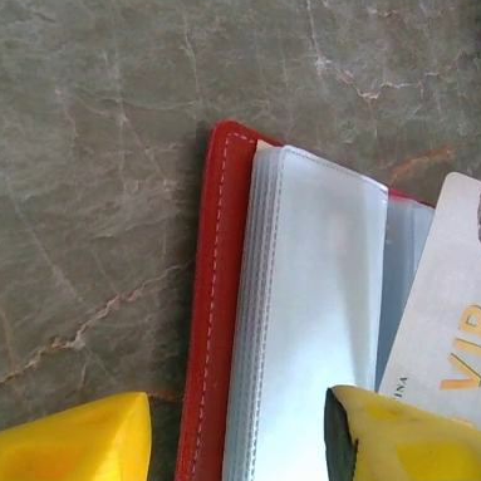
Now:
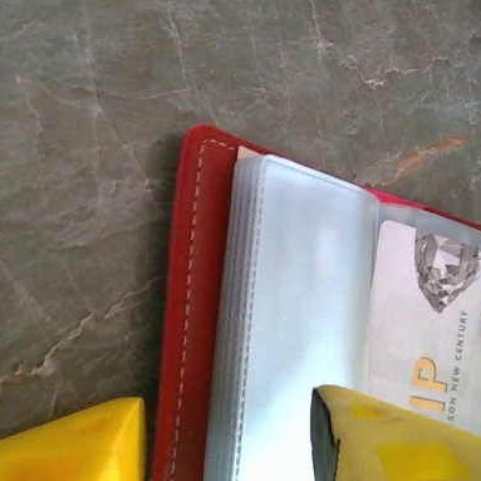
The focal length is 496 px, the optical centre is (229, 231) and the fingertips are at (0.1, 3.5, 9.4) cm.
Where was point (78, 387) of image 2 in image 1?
[104, 360]
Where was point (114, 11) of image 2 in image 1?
[139, 33]
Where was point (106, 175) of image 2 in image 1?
[130, 175]
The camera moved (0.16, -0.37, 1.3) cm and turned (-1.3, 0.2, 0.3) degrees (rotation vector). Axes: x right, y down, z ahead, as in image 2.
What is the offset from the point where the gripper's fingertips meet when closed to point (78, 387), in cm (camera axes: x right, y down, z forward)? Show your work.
In image 1: (104, 360)
Lens distortion: small
Corrected for the turn = (104, 360) rotated by (1.3, -0.2, -0.3) degrees = (104, 349)
Disparity in y = 349 - 387 = -38 px
Pixels from centre = 349 - 231 = 118 px
Depth = (focal length * move down - pixels from centre * move ahead) / disparity = (496 * (-0.37) - 118 * 1.3) / (-38) = (-183.52 - 153.4) / (-38) = -336.92 / (-38) = 8.9 cm
Right of the camera = (x - centre x) * depth / focal length = (78 - 229) * 8.9 / 496 = -2.7 cm
Down from the camera = (y - centre y) * depth / focal length = (387 - 231) * 8.9 / 496 = 2.8 cm
Offset = (right, down, depth) - fingertips = (-2.7, 2.8, 8.9) - (0.1, 3.5, 9.4) = (-2.8, -0.7, -0.5) cm
Would closing now pinch that exact spot? maybe
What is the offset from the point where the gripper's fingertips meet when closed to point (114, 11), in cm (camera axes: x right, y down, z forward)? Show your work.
In image 1: (139, 33)
Lens distortion: small
Corrected for the turn = (139, 33) rotated by (1.3, -0.2, -0.3) degrees = (135, 20)
Disparity in x = 135 - 114 = 21 px
Pixels from centre = 135 - 229 = -94 px
Depth = (focal length * move right - pixels from centre * move ahead) / disparity = (496 * 0.16 - (-94) * 1.3) / 21 = (79.36 - (-122.2)) / 21 = 201.56 / 21 = 9.6 cm
Right of the camera = (x - centre x) * depth / focal length = (114 - 229) * 9.6 / 496 = -2.2 cm
Down from the camera = (y - centre y) * depth / focal length = (11 - 231) * 9.6 / 496 = -4.3 cm
Offset = (right, down, depth) - fingertips = (-2.2, -4.3, 9.6) - (0.1, 3.5, 9.4) = (-2.3, -7.8, 0.2) cm
Would closing now pinch that exact spot? no
